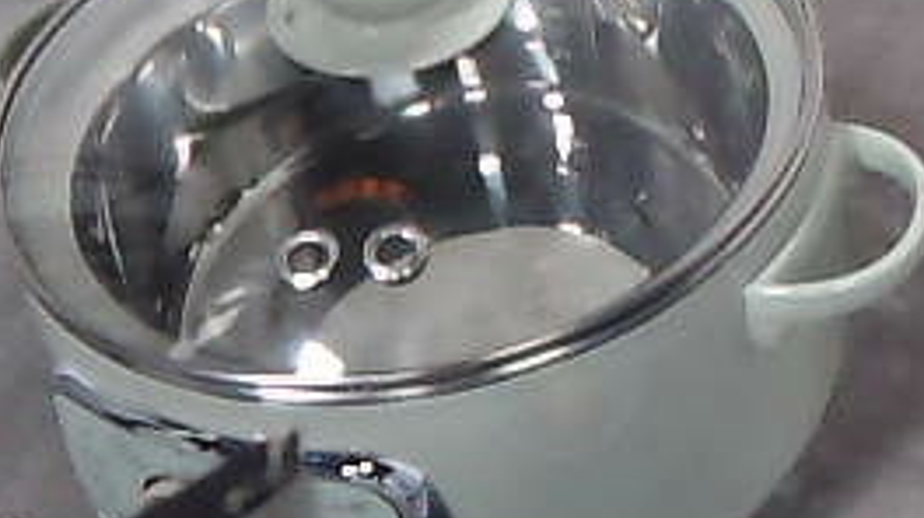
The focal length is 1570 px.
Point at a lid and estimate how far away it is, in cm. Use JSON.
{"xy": [414, 120], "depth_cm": 55.6}
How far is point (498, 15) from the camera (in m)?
0.444
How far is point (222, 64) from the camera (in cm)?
51.3
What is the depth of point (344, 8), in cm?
42.8
